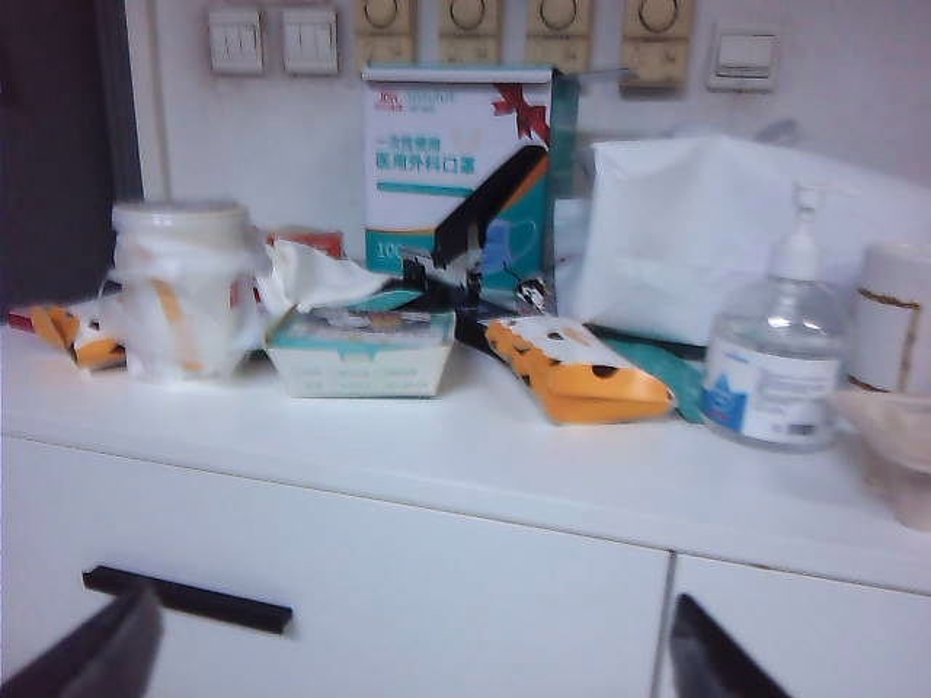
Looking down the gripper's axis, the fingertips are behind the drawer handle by 20.9 cm.
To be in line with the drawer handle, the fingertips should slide 16.8 cm left.
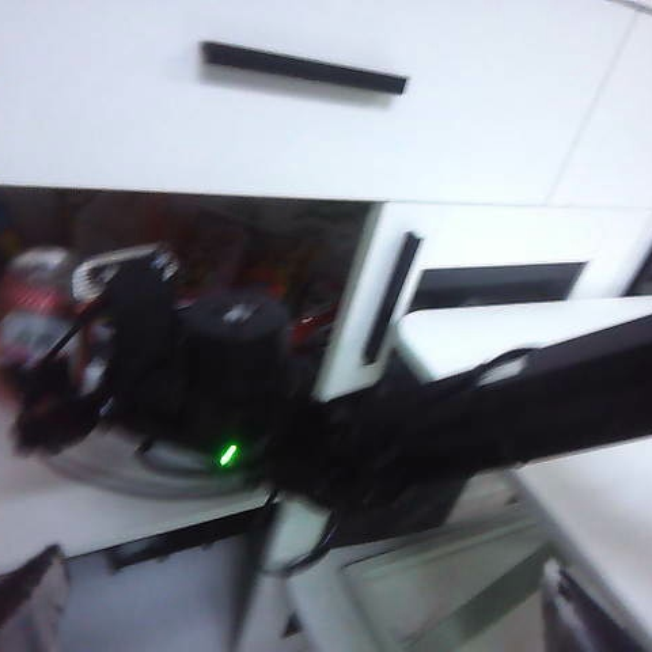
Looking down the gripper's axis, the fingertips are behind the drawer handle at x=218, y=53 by 33.1 cm.
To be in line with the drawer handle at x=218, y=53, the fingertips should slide 7.9 cm left.
